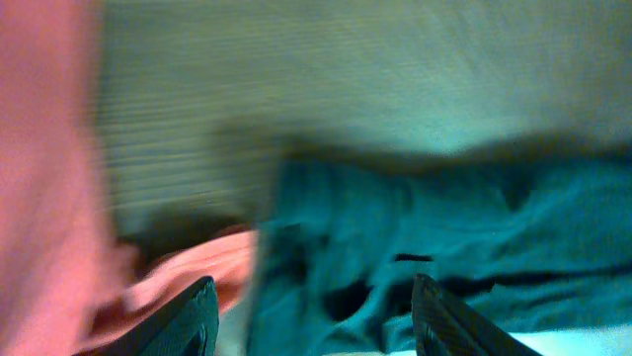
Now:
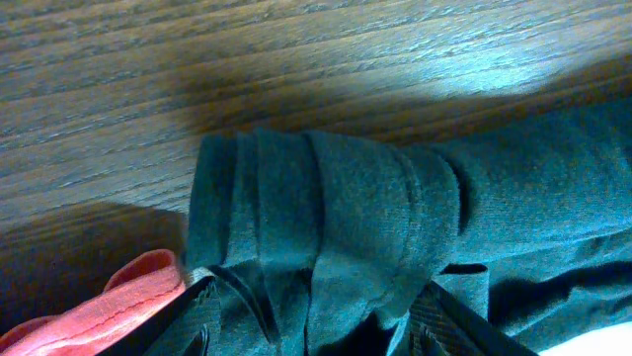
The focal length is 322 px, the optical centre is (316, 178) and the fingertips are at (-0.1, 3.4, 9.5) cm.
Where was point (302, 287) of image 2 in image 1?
[323, 247]
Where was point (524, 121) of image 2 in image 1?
[448, 169]
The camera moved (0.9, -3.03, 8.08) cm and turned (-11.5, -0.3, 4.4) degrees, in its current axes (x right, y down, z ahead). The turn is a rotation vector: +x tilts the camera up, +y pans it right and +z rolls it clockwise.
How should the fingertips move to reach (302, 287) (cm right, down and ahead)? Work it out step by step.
Match in image 1: (323, 247)
Lens distortion: small
With the camera's turn undone = (323, 247) rotated by (11.5, 0.3, -4.4) degrees = (327, 181)
Shift in y = 181 - 287 = -106 px
Pixels from centre = 181 - 178 = 3 px
Depth = (focal length * move down - pixels from centre * move ahead) / shift = (322 * (-3.03) - 3 * 8.08) / (-106) = (-975.66 - 24.24) / (-106) = -999.9 / (-106) = 9.4 cm
Right of the camera = (x - centre x) * depth / focal length = (302 - 316) * 9.4 / 322 = -0.4 cm
Down from the camera = (y - centre y) * depth / focal length = (287 - 178) * 9.4 / 322 = 3.2 cm
From the fingertips = (right, down, depth) - fingertips = (-0.4, 3.2, 9.4) - (-0.1, 3.4, 9.5) = (-0.3, -0.2, -0.1) cm
Would the fingertips close on that exact spot? yes
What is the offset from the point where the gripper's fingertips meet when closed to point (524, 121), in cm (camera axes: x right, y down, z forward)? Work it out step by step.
Match in image 1: (448, 169)
Lens distortion: small
With the camera's turn undone = (448, 169) rotated by (11.5, 0.3, -4.4) degrees = (450, 92)
Shift in x = 450 - 524 = -74 px
Pixels from centre = 450 - 316 = 134 px
Depth = (focal length * move right - pixels from centre * move ahead) / shift = (322 * 0.9 - 134 * 8.08) / (-74) = (289.8 - 1082.72) / (-74) = -792.92 / (-74) = 10.7 cm
Right of the camera = (x - centre x) * depth / focal length = (524 - 316) * 10.7 / 322 = 6.9 cm
Down from the camera = (y - centre y) * depth / focal length = (121 - 178) * 10.7 / 322 = -1.9 cm
From the fingertips = (right, down, depth) - fingertips = (6.9, -1.9, 10.7) - (-0.1, 3.4, 9.5) = (7.0, -5.3, 1.2) cm
Would the fingertips close on that exact spot? no
